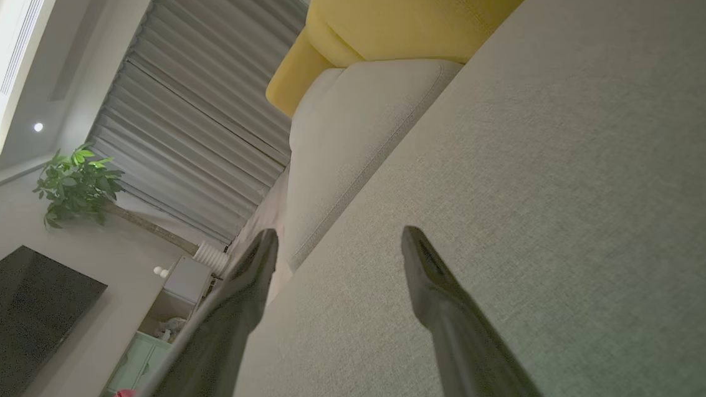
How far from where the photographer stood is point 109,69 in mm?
3095

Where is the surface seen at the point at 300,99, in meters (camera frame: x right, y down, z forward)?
(-0.477, -0.888, 2.770)

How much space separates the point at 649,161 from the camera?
0.157 m

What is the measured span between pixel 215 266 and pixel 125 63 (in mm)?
2384

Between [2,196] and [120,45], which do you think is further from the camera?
[120,45]

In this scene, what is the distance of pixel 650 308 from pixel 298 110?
240.2 cm

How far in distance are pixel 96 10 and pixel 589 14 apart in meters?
4.038

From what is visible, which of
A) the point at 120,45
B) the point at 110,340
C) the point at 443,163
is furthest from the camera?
the point at 120,45

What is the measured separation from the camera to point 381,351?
0.716 ft

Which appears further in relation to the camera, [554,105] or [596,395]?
[554,105]

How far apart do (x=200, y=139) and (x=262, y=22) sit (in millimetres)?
1454

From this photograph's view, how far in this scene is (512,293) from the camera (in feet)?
0.564

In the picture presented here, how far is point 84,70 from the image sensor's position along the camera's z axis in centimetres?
304.9

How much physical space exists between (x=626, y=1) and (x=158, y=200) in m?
4.379

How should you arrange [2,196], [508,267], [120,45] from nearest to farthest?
1. [508,267]
2. [2,196]
3. [120,45]

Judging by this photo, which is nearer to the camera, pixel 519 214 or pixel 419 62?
pixel 519 214

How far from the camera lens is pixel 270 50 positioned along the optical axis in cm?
333.1

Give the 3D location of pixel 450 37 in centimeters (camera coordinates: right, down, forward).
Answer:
(17.5, -29.2, 57.4)

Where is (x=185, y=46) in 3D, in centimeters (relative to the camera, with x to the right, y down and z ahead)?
(-177.5, -161.4, 318.8)

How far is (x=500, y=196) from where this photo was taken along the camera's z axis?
218 mm

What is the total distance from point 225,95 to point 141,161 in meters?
1.313

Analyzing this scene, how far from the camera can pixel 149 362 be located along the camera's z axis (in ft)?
6.417

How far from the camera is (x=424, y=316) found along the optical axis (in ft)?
0.274
